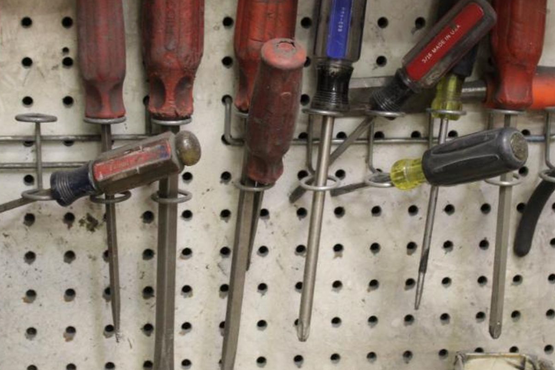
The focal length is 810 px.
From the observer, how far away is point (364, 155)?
0.82 m

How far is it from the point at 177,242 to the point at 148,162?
0.62 ft

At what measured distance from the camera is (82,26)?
0.69 metres

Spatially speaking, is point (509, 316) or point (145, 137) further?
point (509, 316)

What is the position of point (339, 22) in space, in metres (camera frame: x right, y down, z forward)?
(0.05, -0.14, 0.72)

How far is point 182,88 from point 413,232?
0.30 metres

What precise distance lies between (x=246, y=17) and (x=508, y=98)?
26 cm

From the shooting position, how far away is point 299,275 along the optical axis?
84 centimetres

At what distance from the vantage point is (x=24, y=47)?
0.73 meters

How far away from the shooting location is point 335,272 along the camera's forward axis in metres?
0.85

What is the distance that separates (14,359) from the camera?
2.64 feet

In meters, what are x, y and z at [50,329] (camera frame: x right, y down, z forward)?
(-0.23, 0.14, 0.80)

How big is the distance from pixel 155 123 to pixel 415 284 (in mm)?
340

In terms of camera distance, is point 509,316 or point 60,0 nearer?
point 60,0

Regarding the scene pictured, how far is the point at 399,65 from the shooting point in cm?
80

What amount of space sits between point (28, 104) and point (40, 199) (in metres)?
0.10

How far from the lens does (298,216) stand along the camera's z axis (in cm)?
83

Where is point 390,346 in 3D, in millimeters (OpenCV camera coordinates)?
(121, 174, 889)

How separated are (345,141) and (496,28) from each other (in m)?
0.17

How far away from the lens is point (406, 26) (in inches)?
31.2

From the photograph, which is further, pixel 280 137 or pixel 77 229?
pixel 77 229
